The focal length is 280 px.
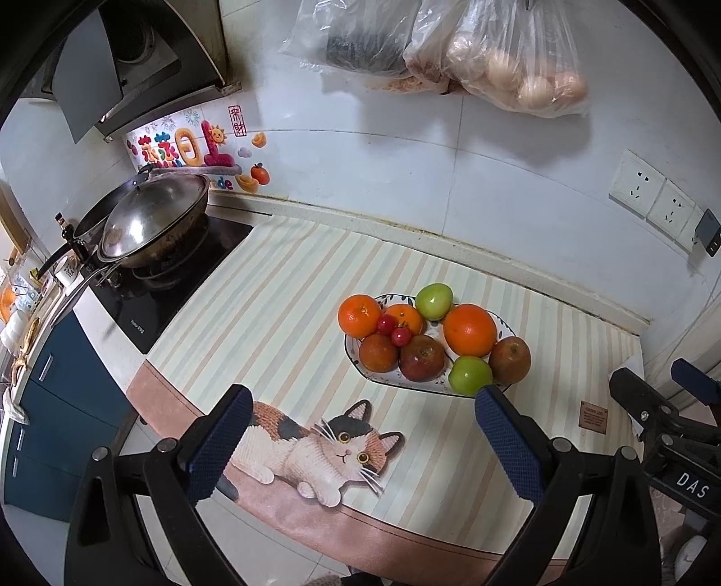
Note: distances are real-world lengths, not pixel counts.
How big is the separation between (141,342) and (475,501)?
26.32 inches

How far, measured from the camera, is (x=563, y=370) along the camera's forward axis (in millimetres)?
384

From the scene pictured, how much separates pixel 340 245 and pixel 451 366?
335 mm

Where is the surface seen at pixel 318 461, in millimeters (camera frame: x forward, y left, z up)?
(331, 59, -212)

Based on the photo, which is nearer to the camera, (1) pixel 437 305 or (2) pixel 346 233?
(1) pixel 437 305

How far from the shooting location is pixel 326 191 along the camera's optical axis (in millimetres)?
556

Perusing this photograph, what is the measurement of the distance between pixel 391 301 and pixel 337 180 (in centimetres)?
27.2

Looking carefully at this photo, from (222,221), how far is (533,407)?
0.822 meters

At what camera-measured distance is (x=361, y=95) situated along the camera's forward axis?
1.163 ft

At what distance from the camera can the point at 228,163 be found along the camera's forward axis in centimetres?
59.2

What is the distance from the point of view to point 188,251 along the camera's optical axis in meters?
0.517

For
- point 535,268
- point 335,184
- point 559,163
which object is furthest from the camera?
point 335,184

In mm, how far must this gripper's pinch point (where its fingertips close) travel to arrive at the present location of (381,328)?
247

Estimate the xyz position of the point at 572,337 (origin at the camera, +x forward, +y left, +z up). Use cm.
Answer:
(41.9, -40.6, -6.2)

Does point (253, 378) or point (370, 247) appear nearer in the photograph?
point (253, 378)

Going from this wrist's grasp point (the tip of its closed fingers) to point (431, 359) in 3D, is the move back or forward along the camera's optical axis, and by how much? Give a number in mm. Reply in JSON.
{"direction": "forward", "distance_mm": 223}

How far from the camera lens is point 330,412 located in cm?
37.5

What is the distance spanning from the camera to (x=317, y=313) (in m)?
0.479

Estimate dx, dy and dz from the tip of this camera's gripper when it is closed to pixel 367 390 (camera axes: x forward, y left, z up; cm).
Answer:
(26.2, -0.7, -8.9)

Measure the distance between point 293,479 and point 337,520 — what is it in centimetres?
8.3

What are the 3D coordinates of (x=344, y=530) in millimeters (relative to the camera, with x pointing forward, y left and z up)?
(271, 23, -292)

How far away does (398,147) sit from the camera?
1.347 feet

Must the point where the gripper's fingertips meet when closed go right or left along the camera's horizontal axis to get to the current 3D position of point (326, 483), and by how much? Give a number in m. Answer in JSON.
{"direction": "left", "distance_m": 0.047}

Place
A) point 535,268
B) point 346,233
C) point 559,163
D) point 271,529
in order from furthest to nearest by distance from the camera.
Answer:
point 346,233 > point 535,268 > point 559,163 > point 271,529

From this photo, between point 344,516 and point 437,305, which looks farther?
point 437,305

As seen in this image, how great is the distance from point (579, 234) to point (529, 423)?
45.8 cm

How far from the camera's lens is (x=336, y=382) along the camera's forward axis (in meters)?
0.402
